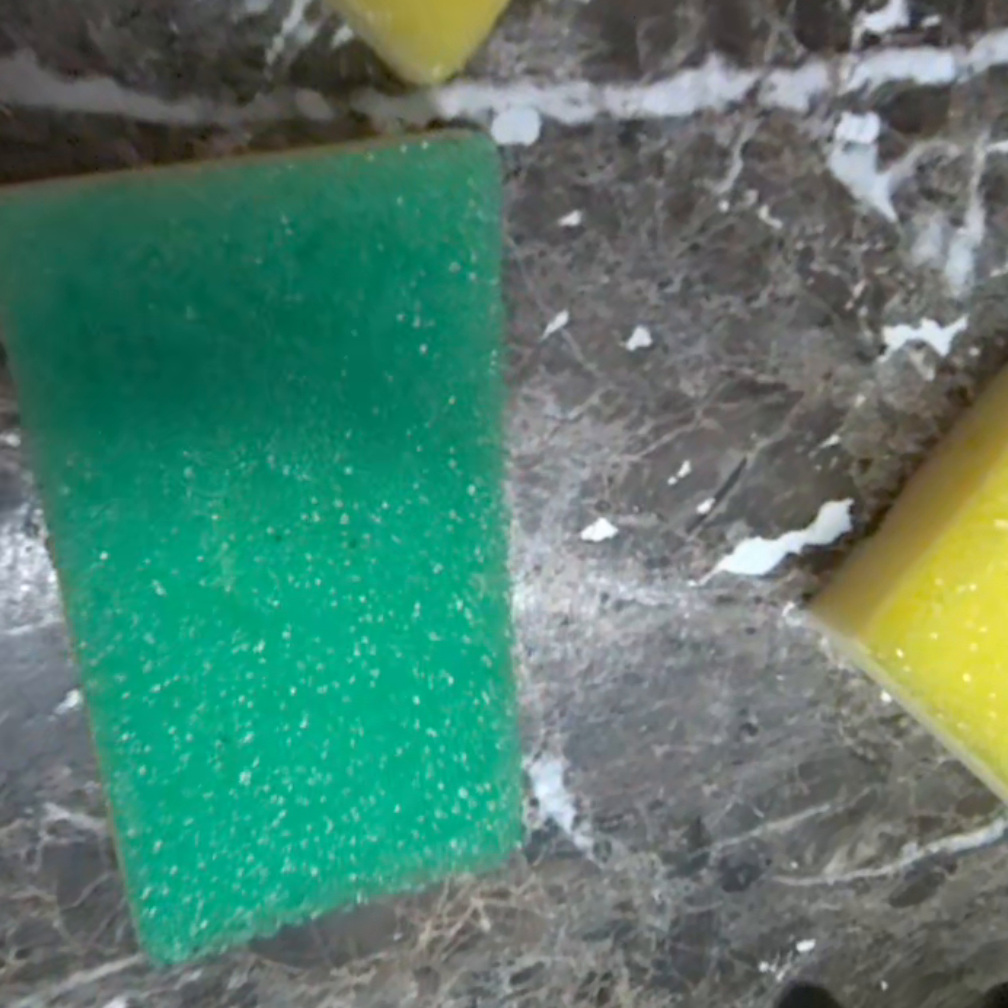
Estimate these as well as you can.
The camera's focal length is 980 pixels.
Suppose the photo fades out column by column, beginning on the right. Is the green sponge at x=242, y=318 gone before the middle of the picture?
Answer:
no
If the green sponge were pushed a little toward the right edge of the frame, would it get farther from the centre?
Answer:
no
